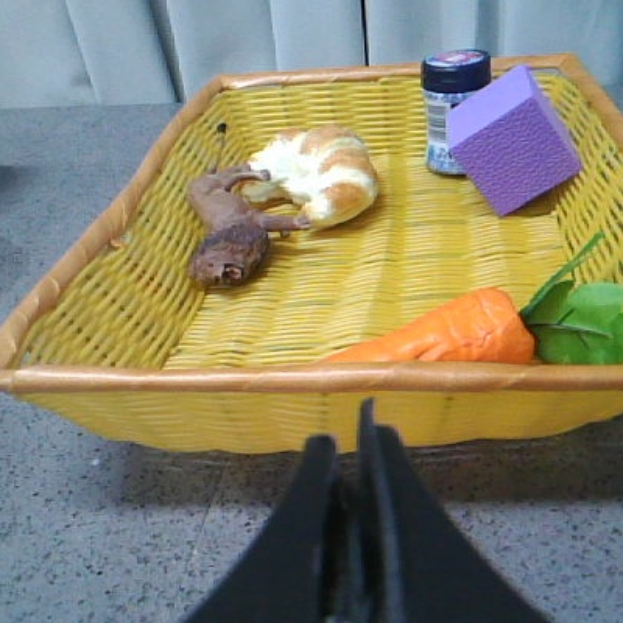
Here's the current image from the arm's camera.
### If columns are counted from the image's right edge, is the brown toy animal's column number minus the carrot's positive or negative? Format: JSON
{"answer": "positive"}

### Would pushing the brown toy animal away from the carrot send it rightward in this image? Format: JSON
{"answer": "no"}

### Suppose the picture is rotated 270 degrees clockwise. Is the purple block @ (x=508, y=136) then in the bottom or top half? Format: JSON
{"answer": "top"}

